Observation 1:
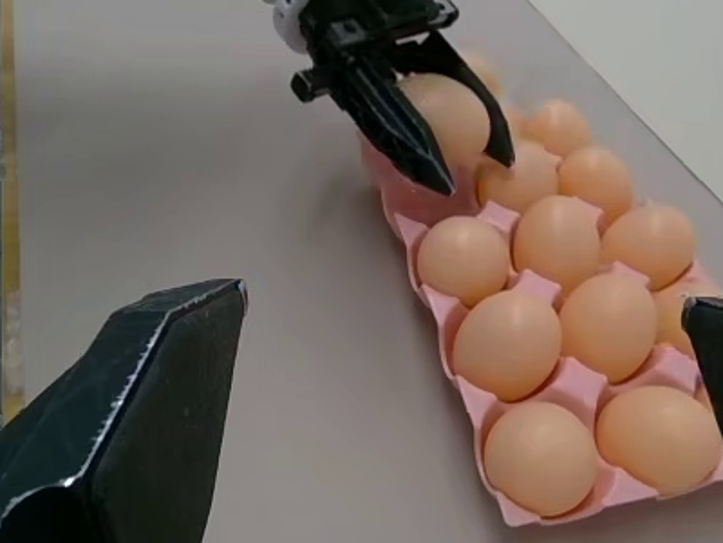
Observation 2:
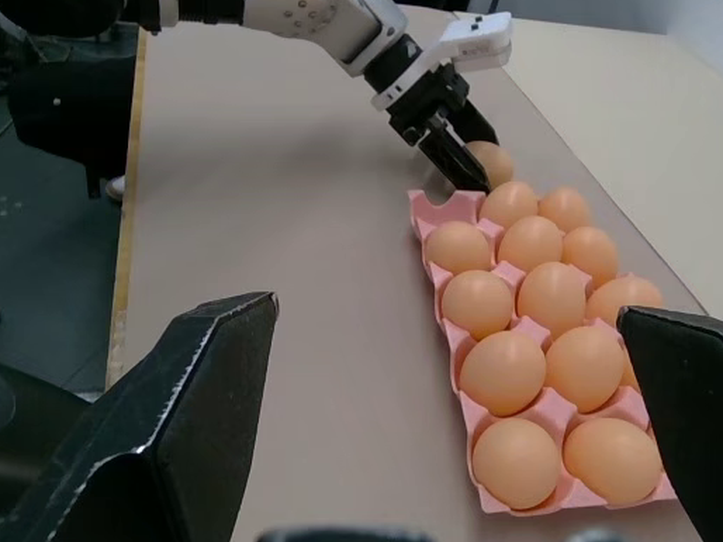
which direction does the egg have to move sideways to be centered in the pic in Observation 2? Left.
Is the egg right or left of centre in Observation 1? Right.
